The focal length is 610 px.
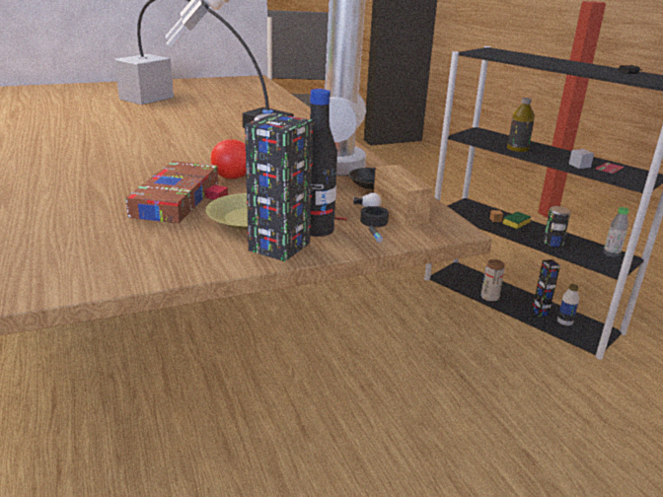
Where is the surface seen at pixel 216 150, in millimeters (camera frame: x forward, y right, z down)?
(1186, -223, -191)

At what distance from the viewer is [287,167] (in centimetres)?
85.8

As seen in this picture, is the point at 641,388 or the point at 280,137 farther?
the point at 641,388

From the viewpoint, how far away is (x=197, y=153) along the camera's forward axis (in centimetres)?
135.7

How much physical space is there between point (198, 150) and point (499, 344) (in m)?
1.191

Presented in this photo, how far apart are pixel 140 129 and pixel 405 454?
105.5 cm

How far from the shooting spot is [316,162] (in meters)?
0.947

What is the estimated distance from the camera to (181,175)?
1.127 meters

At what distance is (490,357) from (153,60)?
4.431 feet

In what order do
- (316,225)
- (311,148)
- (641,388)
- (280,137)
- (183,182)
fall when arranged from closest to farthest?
(280,137), (311,148), (316,225), (183,182), (641,388)

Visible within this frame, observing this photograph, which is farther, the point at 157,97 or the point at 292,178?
the point at 157,97

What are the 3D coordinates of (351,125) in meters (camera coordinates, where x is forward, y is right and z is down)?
(1.213, 0.040, -0.244)

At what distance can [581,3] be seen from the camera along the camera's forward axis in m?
2.567

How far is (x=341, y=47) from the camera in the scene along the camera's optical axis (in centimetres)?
116.6

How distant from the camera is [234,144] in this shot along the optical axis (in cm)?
118.6

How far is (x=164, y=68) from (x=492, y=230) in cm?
118.9

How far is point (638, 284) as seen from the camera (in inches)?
78.71
